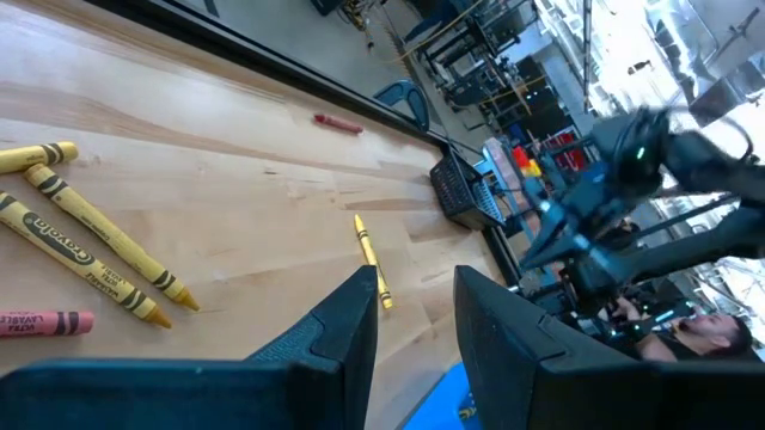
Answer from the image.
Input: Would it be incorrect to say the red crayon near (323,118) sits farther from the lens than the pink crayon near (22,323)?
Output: No.
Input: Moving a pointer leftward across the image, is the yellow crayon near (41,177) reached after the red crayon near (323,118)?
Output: Yes.
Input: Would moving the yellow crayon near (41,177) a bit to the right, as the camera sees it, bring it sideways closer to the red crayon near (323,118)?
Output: Yes.
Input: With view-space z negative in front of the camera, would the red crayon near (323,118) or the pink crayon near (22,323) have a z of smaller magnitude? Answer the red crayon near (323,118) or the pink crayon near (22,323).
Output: The pink crayon.
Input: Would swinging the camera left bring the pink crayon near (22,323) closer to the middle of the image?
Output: Yes.
